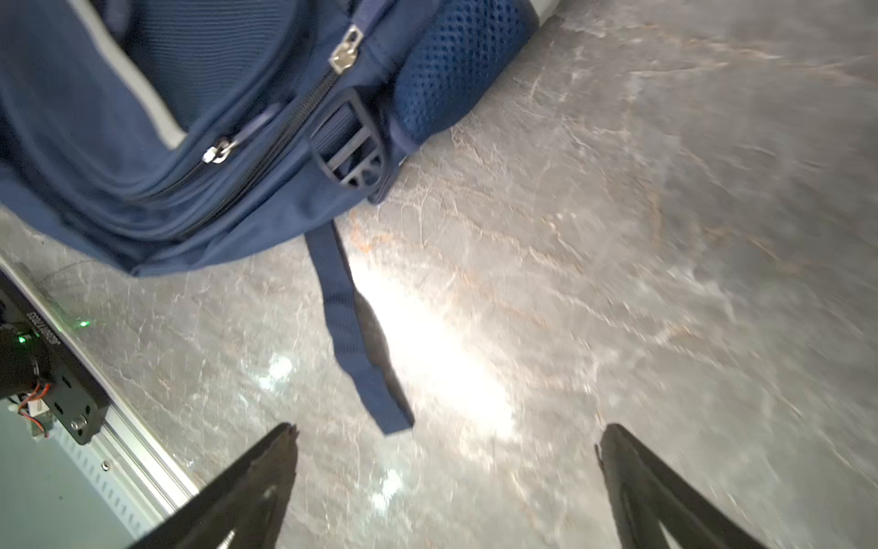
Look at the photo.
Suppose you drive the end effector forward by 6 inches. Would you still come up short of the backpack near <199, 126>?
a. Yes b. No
b
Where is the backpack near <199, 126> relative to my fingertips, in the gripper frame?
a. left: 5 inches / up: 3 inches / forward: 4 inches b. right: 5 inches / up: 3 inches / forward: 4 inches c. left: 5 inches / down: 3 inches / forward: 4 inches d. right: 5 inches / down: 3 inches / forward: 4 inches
a
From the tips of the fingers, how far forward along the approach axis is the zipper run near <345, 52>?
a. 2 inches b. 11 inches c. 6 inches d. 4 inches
d
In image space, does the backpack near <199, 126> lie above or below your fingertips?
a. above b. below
a
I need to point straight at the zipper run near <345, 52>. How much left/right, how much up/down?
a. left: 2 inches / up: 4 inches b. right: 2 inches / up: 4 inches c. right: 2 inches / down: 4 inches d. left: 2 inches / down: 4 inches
a
